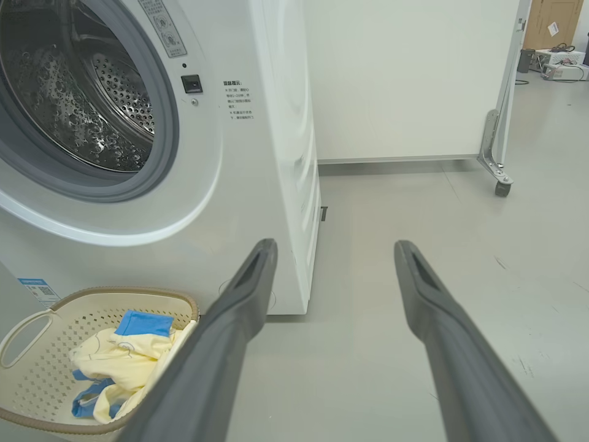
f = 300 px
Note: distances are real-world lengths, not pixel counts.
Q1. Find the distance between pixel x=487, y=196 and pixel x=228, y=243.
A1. 76.9 centimeters

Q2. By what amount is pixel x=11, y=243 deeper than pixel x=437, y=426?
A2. 12.3 centimeters

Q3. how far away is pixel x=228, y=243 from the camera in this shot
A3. 46.7 centimeters

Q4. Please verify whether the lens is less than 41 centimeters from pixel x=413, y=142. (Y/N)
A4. N

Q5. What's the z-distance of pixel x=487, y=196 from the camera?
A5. 84.2 centimeters

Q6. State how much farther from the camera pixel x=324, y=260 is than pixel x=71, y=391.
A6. 19.9 centimeters

